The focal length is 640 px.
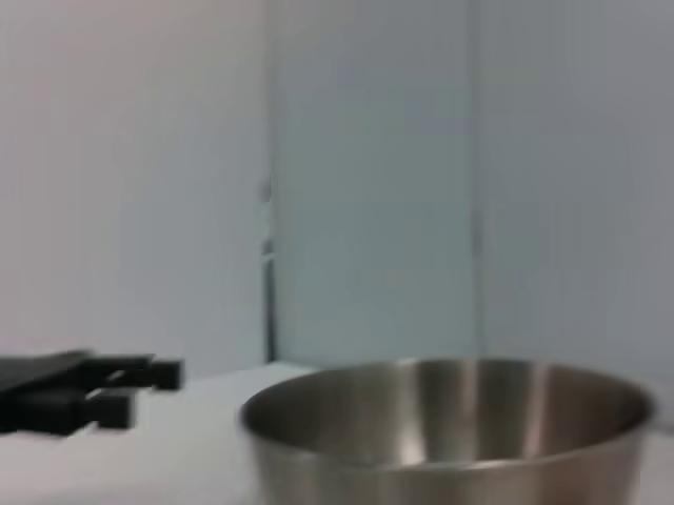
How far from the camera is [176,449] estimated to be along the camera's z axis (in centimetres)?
59.3

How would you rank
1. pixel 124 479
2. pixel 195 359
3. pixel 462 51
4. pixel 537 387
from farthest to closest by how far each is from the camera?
pixel 195 359 > pixel 462 51 > pixel 124 479 > pixel 537 387

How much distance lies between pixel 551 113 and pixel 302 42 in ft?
1.306

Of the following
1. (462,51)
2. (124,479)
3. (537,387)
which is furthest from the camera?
(462,51)

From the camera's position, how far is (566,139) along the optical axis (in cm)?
62.8

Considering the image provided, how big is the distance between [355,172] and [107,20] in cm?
35.7

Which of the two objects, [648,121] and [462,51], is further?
[462,51]

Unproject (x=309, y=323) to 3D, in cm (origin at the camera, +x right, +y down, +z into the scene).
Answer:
(-5.1, 10.2, 93.4)

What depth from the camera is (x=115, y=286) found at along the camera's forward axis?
2.640 ft

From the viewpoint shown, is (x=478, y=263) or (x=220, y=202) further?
(x=220, y=202)

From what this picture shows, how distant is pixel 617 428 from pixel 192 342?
640 mm

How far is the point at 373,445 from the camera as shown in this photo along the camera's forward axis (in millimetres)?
426

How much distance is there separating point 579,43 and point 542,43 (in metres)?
0.039

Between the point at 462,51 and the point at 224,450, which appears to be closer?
the point at 224,450

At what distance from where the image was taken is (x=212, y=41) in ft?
2.908

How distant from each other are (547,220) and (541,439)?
30.1 cm

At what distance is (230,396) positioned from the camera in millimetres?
780

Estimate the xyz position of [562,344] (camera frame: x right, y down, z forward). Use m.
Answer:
(0.220, 0.091, 0.647)

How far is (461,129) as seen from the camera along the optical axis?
720 mm

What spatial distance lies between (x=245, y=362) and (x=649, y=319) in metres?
0.562

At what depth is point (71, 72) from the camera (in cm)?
76.6

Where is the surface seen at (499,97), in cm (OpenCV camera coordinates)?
(16.5, -16.7, 68.1)

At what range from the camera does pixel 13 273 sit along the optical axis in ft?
2.384
